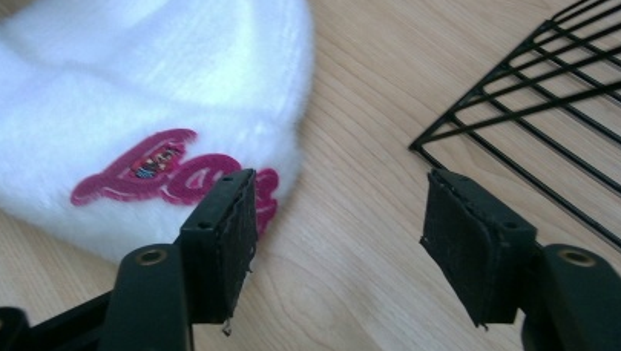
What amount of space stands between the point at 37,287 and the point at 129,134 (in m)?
0.085

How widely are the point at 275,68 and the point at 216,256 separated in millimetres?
131

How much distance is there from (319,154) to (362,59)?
0.260 ft

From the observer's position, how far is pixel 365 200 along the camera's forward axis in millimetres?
177

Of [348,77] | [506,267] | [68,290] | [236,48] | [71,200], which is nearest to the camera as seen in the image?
[506,267]

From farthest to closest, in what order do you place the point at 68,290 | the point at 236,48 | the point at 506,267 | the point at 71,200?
the point at 236,48 > the point at 68,290 > the point at 71,200 > the point at 506,267

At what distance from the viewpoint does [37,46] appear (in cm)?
19.9

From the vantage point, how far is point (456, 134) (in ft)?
0.640

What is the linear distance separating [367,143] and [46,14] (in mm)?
221

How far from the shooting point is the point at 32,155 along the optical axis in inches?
5.61

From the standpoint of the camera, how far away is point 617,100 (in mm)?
211

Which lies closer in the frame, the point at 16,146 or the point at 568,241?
the point at 16,146

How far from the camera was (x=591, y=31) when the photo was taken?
237 millimetres

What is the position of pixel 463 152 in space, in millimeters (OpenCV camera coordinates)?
(89, -13, 192)

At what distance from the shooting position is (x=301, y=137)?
7.62 inches

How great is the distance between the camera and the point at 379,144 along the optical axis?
0.630 feet

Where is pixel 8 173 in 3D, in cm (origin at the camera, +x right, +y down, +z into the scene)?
(-12.6, -0.1, 13.9)

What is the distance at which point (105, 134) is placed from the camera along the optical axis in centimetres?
14.9

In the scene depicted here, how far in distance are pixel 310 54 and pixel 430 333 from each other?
0.501ft

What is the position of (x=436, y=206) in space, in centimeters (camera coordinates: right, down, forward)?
(3.7, 0.9, 9.9)

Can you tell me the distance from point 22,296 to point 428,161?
0.213 metres

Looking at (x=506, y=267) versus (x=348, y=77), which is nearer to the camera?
(x=506, y=267)

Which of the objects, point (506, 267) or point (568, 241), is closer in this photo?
point (506, 267)
